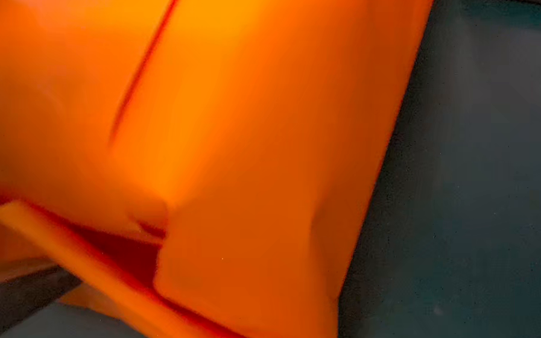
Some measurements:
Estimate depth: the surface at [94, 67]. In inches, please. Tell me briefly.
Approximately 3.4 inches.
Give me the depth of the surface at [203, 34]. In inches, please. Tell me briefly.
It's roughly 3.2 inches from the lens.
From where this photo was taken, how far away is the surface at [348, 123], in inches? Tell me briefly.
It's roughly 3.8 inches from the lens.
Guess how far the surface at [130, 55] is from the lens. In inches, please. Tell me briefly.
I'd estimate 3.3 inches.
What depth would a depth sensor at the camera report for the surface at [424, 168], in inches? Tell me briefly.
Roughly 5.0 inches.
